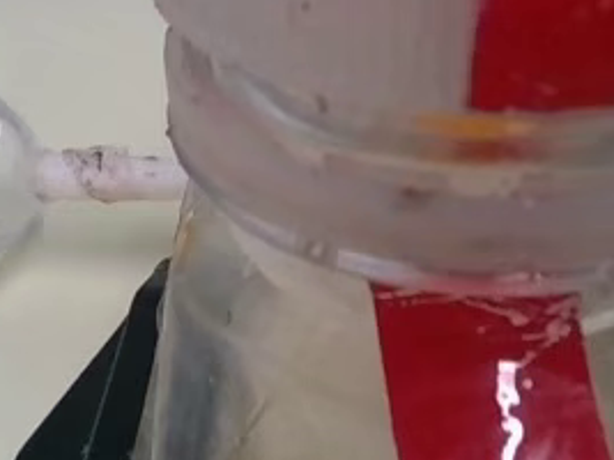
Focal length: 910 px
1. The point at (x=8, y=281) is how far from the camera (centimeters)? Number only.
29.9
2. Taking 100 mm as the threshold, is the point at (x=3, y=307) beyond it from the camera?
Yes
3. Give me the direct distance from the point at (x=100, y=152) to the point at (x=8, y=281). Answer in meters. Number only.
0.057
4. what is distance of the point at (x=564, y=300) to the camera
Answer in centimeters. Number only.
6.5
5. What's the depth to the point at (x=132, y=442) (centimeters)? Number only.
6.7
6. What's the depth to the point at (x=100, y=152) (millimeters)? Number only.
277
